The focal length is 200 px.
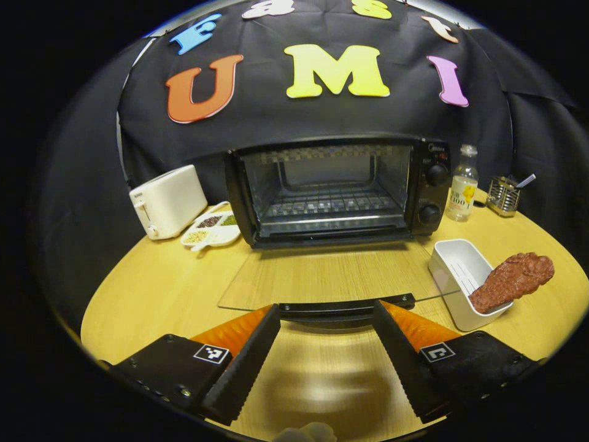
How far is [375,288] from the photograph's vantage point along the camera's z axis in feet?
0.720

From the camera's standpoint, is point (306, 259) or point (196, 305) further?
point (306, 259)

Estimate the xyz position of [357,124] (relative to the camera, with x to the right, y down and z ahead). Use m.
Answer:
(0.177, -0.335, 0.508)

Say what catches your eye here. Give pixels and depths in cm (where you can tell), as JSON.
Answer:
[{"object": "glass oven door", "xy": [330, 279]}, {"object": "clear bottle", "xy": [464, 183]}, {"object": "black electric oven", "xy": [336, 187], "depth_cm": 43.8}, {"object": "white toaster", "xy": [168, 199], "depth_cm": 38.9}, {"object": "oven door handle", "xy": [347, 307], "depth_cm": 16.0}, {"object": "wire holder", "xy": [504, 197]}]

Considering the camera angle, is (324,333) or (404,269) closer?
(324,333)

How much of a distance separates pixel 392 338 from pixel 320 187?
0.400 metres

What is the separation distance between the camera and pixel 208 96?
1.535 ft

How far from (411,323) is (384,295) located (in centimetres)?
12.5

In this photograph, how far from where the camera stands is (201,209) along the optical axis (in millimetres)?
533

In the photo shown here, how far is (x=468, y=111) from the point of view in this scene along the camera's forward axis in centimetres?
40.1

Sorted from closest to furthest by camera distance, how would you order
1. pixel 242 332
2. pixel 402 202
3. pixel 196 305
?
pixel 242 332 < pixel 196 305 < pixel 402 202

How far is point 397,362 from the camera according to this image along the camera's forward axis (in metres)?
0.069

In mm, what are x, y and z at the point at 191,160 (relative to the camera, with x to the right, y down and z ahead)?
(-351, -223, 559)

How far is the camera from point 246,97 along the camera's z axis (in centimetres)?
47.9

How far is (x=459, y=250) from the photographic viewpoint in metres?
0.209

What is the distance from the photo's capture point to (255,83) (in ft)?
1.495

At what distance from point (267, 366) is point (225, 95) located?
0.719m

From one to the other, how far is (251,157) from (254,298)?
0.699 feet
